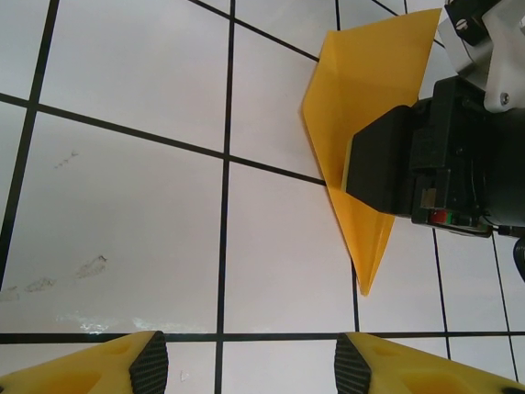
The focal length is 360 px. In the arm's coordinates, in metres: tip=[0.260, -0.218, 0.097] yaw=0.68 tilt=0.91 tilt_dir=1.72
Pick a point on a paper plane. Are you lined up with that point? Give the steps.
Paper plane: pixel (358, 113)
Spot straight below the gripper: (144, 337)
Error right in the picture ≈ 0.136 m
Error up in the picture ≈ 0.150 m
Picture right, in the arm's axes = (cos(yaw), sin(yaw)) = (cos(0.68), sin(0.68)) = (0.778, 0.629)
Picture up, in the arm's axes = (-sin(yaw), cos(yaw)) = (-0.629, 0.778)
Move = error right × picture right + error up × picture up = 0.136 × (0.778, 0.629) + 0.150 × (-0.629, 0.778) = (0.011, 0.202) m
Target = tip + move = (0.260, -0.218) + (0.011, 0.202) = (0.271, -0.016) m
Length of the move = √(0.011² + 0.202²) = 0.202 m
Lined up (within 0.02 m)? 0.202 ≥ 0.02, so no
